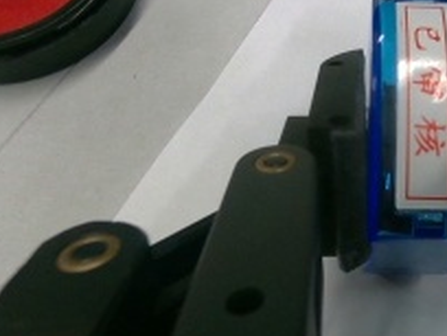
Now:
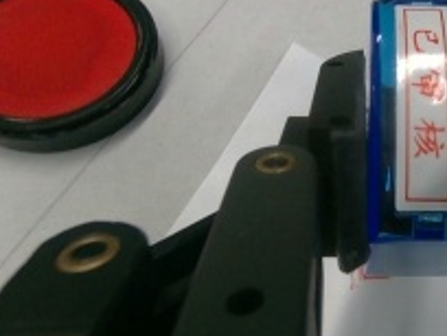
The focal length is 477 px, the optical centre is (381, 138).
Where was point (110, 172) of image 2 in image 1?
[71, 110]
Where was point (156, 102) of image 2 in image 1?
[131, 24]
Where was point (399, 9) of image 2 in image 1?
moved
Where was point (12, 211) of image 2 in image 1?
out of view
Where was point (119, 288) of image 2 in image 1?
on the gripper
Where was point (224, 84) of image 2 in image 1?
[216, 4]
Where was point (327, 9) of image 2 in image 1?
out of view
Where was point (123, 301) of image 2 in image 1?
on the gripper
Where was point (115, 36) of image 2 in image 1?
out of view
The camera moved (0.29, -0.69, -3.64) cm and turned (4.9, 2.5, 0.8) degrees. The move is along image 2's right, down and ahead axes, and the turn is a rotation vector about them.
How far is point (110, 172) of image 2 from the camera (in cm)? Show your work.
In image 1: (71, 110)
Lens distortion: small
Corrected for the turn = (71, 110) rotated by (-4.9, -2.5, -0.8) degrees = (41, 155)
Shift in x = 41 − 110 = -69 px
Pixels from centre = 41 − 381 = -340 px
Depth = (focal length × move right − pixels from centre × move ahead) / shift = (477 × 0.29 − (-340) × (-3.64)) / (-69) = (138.33 − 1237.6) / (-69) = -1099.27 / (-69) = 15.9 cm
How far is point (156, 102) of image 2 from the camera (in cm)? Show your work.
In image 1: (131, 24)
Lens distortion: small
Corrected for the turn = (131, 24) rotated by (-4.9, -2.5, -0.8) degrees = (107, 68)
Shift in x = 107 − 156 = -49 px
Pixels from centre = 107 − 381 = -274 px
Depth = (focal length × move right − pixels from centre × move ahead) / shift = (477 × 0.29 − (-274) × (-3.64)) / (-49) = (138.33 − 997.36) / (-49) = -859.03 / (-49) = 17.5 cm
